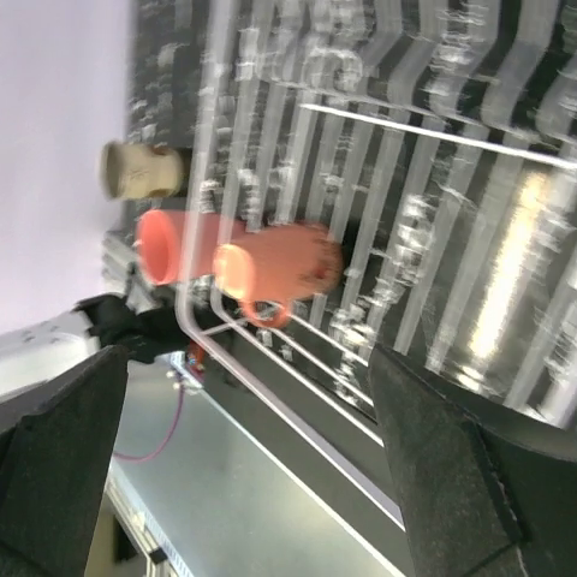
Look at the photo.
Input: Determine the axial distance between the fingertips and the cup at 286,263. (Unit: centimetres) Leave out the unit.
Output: 17.8
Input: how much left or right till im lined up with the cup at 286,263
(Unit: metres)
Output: right 0.030
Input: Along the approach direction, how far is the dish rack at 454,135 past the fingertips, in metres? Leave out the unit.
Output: 0.224
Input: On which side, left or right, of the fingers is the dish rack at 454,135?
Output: right
